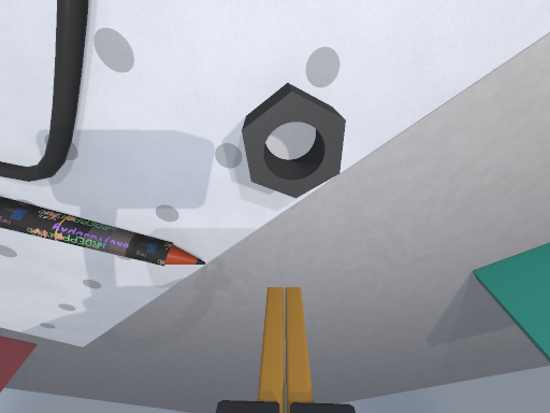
Prompt: How far is the marker seen at (89,235) away from the nut seen at (302,167)?
(A) 105 millimetres
(B) 24 millimetres
(C) 50 millimetres
(D) 11 millimetres
Response: (A) 105 millimetres

Prompt: How far is the spot at pixel (422,265) away from the spot at pixel (406,83)?
(A) 620 millimetres
(B) 928 millimetres
(C) 1391 millimetres
Response: (C) 1391 millimetres

Prompt: How far is the spot at pixel (462,282) away from the spot at pixel (200,293)?
(A) 1619 millimetres
(B) 466 millimetres
(C) 869 millimetres
Response: (A) 1619 millimetres

Prompt: How far is the spot at pixel (194,204) away from the spot at pixel (385,90)?
(A) 93 millimetres
(B) 44 millimetres
Response: (A) 93 millimetres

